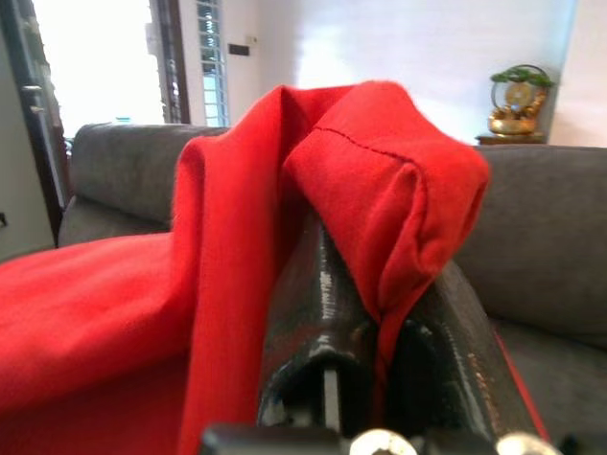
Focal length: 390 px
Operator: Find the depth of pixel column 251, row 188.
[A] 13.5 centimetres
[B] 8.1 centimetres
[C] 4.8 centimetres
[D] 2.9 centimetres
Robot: B
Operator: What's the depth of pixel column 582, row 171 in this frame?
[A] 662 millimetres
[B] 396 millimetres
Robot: B
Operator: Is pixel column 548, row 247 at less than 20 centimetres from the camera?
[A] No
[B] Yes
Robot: A
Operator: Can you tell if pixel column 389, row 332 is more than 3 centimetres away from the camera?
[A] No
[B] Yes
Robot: B
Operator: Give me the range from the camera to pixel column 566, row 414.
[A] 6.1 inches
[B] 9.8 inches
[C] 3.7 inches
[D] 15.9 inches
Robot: D
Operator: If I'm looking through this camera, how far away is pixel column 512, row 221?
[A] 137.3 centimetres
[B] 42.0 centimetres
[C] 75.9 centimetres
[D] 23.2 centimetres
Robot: B
